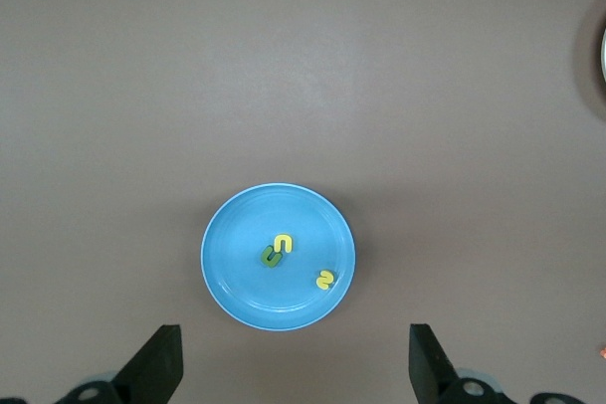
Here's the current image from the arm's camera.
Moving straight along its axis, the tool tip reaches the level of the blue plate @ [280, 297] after 13.8in.
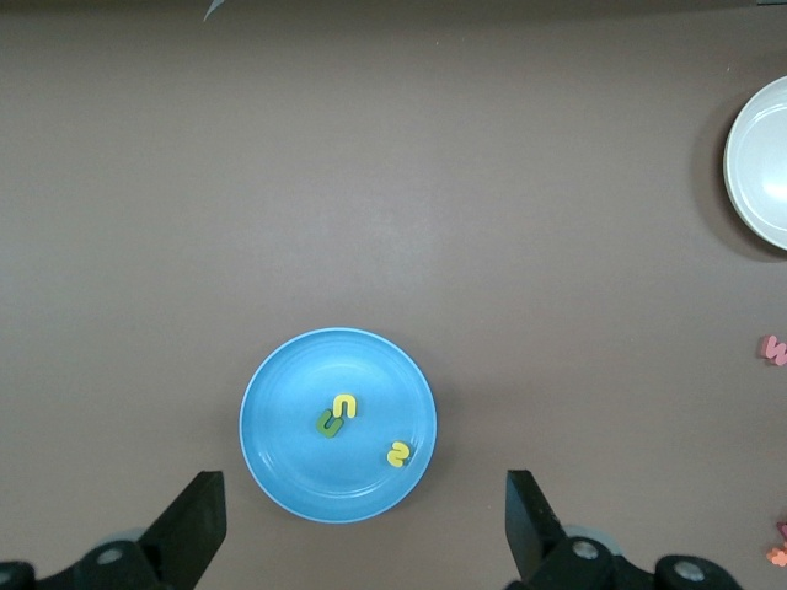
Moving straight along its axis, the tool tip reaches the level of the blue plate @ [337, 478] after 12.7in.
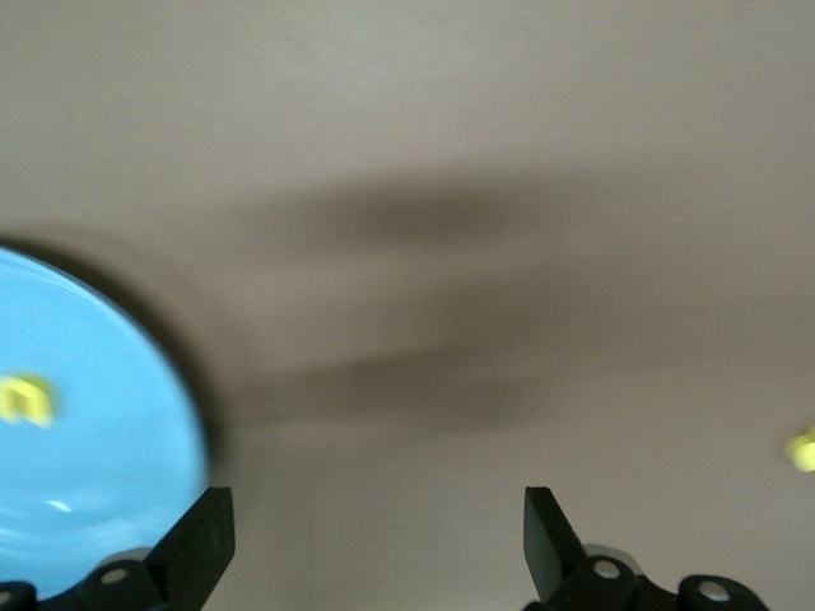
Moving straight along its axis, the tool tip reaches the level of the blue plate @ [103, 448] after 3.6in.
